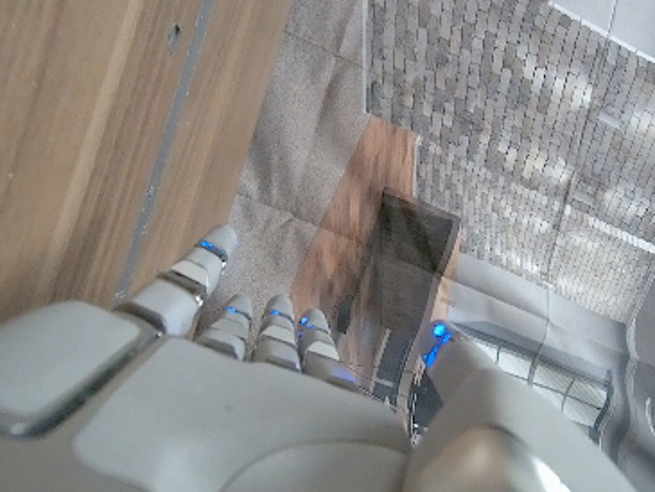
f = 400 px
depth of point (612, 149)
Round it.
The distance from the camera to point (612, 149) is 63 cm.
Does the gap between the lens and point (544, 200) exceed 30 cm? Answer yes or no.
yes
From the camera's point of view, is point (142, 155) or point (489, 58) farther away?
Of point (489, 58) and point (142, 155), the camera is farther from point (489, 58).
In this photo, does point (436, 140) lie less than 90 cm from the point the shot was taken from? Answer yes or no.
yes
